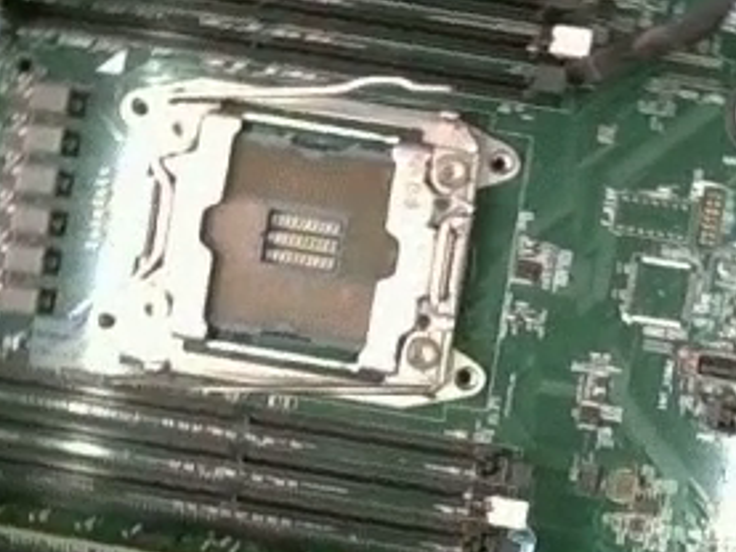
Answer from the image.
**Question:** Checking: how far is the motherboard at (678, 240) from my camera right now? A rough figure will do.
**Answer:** Depth: 27 cm.

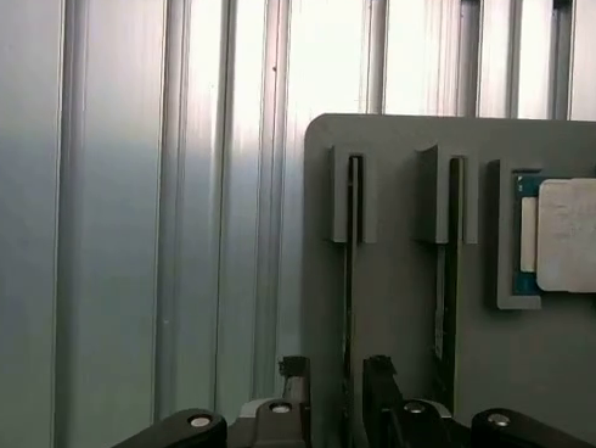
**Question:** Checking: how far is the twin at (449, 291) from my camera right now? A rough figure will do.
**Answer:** Depth: 17 cm.

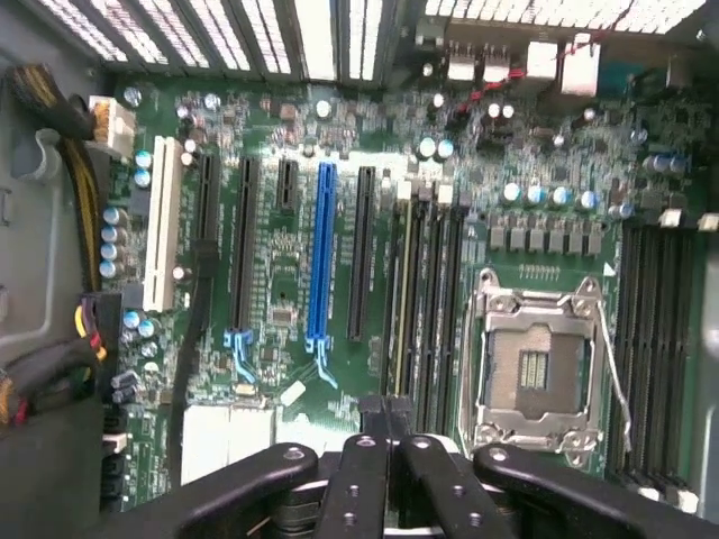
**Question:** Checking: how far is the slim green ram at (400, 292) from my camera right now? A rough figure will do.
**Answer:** Depth: 23 cm.

